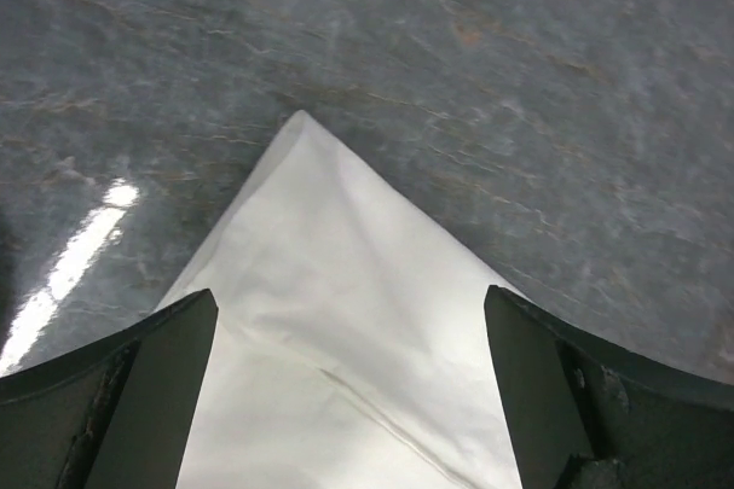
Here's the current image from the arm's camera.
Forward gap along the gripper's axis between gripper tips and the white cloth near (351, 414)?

Roughly 23 mm

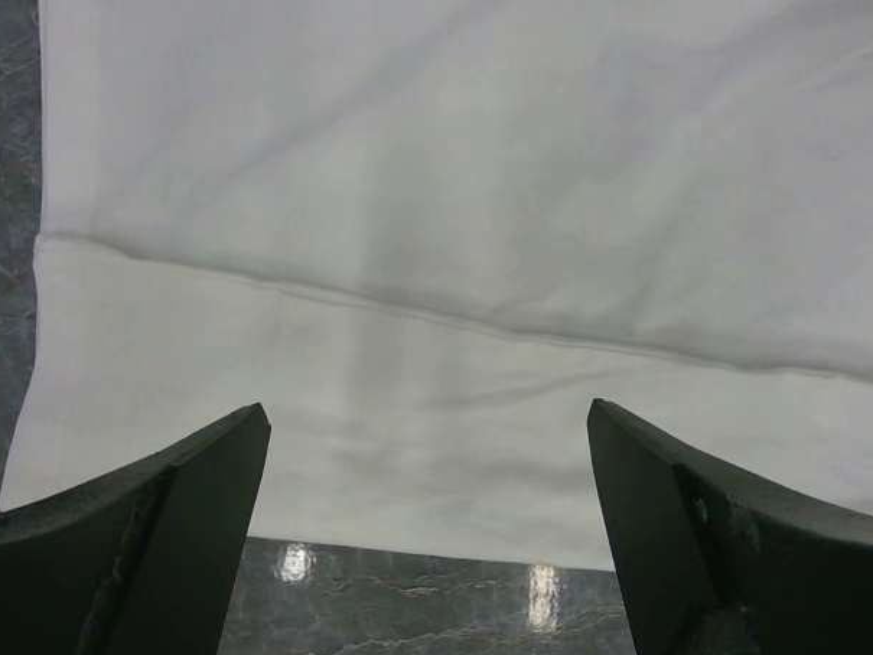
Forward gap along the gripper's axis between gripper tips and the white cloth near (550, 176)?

Roughly 143 mm

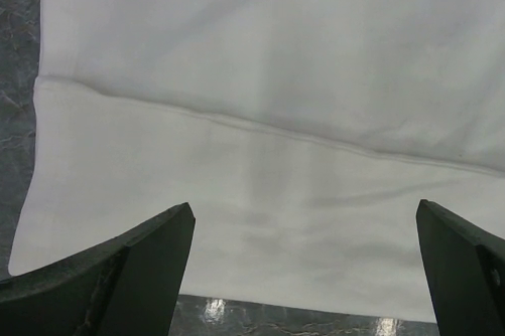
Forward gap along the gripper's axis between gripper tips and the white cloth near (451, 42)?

Roughly 138 mm

